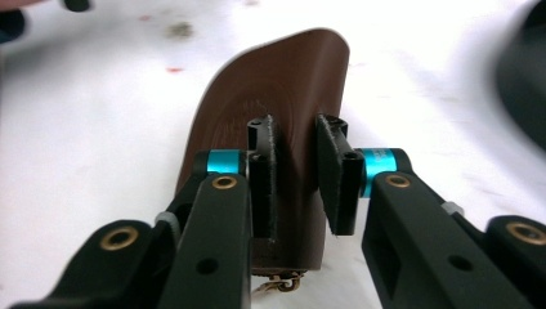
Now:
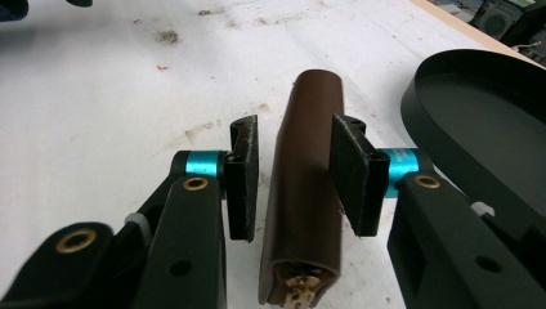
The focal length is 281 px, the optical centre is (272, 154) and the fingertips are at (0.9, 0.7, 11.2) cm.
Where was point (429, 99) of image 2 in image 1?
[539, 60]
